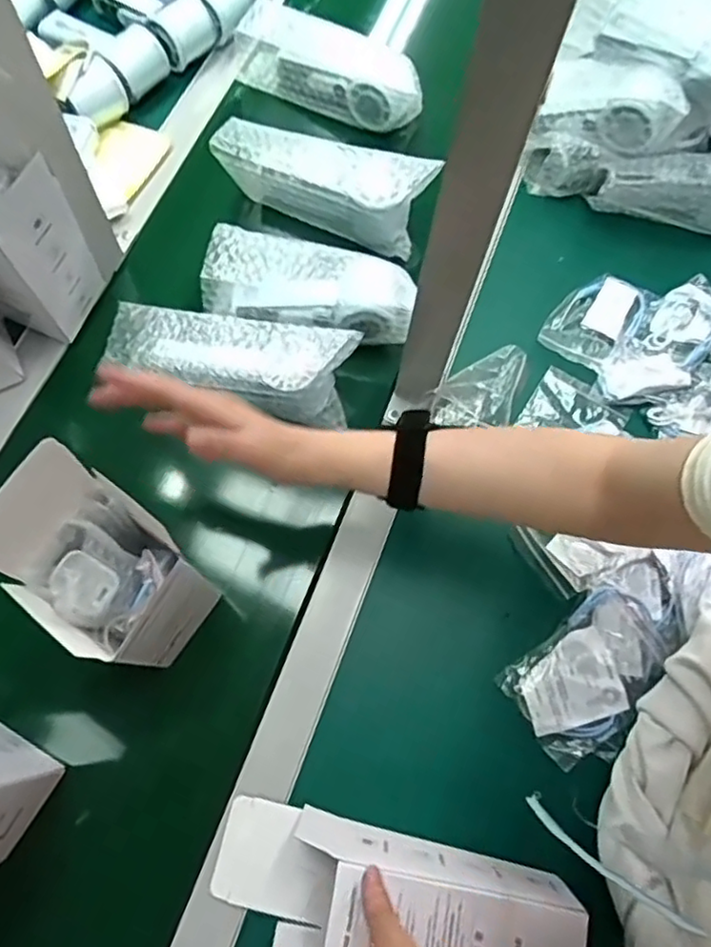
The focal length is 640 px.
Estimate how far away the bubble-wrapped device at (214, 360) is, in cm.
57.7
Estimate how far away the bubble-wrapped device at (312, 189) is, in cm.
65.4
